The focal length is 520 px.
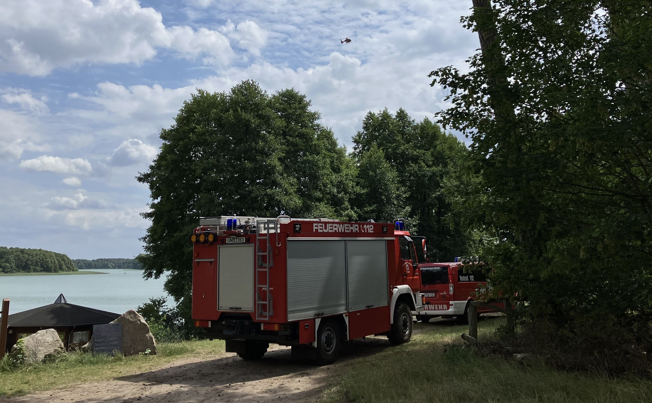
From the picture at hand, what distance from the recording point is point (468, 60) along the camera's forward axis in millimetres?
9921

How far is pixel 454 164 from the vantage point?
36725mm

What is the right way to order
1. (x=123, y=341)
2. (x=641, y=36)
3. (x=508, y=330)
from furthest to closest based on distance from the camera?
(x=123, y=341)
(x=508, y=330)
(x=641, y=36)

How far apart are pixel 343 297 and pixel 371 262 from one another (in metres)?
1.41

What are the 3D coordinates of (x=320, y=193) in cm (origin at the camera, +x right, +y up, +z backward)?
(-30, 44, -2872)

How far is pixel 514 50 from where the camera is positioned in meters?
9.04

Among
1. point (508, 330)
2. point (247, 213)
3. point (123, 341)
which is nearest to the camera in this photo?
point (508, 330)

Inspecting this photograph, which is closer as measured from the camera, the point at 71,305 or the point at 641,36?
the point at 641,36

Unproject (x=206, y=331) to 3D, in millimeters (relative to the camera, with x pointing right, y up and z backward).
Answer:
(-2583, -2810, -11384)

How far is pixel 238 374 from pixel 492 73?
7.48 m

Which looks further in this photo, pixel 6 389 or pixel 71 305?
pixel 71 305

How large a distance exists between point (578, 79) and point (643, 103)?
6.02ft

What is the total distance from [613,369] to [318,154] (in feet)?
77.3

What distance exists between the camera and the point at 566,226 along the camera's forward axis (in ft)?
25.3

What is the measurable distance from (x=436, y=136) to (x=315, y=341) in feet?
114

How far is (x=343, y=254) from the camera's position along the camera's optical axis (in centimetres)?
1200

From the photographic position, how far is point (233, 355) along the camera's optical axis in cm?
1289

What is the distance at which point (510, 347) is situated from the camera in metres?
9.43

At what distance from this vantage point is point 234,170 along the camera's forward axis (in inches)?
1041

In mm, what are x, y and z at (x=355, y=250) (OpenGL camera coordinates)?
(694, -1148, -12381)

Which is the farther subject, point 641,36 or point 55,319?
point 55,319

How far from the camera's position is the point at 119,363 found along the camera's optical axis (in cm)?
1156

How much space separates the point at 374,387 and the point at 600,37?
6570 millimetres
